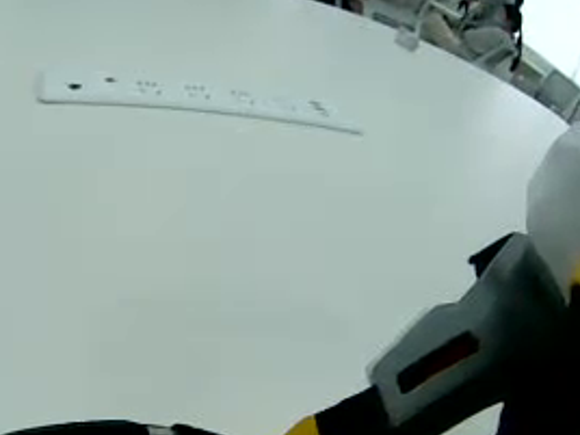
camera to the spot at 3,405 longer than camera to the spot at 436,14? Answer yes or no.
no
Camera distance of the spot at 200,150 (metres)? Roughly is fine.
approximately 0.32 m
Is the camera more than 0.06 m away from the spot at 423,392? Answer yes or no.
yes
